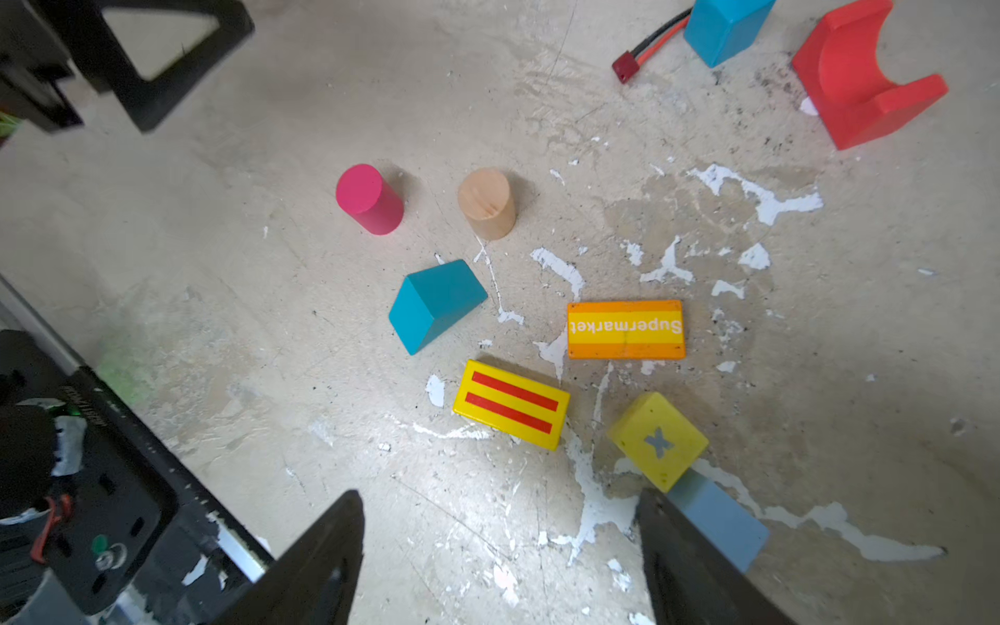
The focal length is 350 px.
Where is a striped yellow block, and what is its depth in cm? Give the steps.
Position in the image: (511, 404)
Edges: (460, 385), (563, 423)
Span in pixels = √((563 − 460)² + (423 − 385)²) = 110 px
True span ≈ 5.8 cm
Distance from the camera = focal length × true span ÷ span in pixels = 350 × 5.8 ÷ 110 = 18.5 cm
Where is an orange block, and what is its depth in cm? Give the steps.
Position in the image: (626, 330)
Edges: (567, 332), (684, 329)
Span in pixels = √((684 − 567)² + (332 − 329)²) = 117 px
True span ≈ 5.9 cm
Distance from the camera = focal length × true span ÷ span in pixels = 350 × 5.9 ÷ 117 = 17.6 cm
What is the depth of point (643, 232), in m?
0.206
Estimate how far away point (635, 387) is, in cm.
19.2
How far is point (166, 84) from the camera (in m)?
0.175
